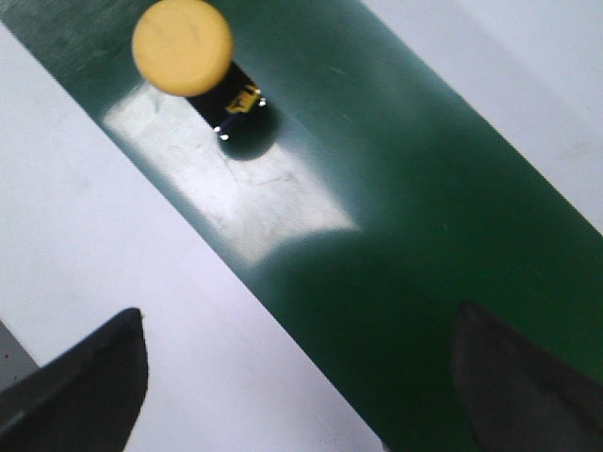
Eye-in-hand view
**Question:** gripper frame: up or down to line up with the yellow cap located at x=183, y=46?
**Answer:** Move the gripper up.

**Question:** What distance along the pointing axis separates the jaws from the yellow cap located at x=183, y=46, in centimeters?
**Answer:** Estimated 4.2cm.

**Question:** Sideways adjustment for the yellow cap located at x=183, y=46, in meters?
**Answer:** Just about 0.036m left.

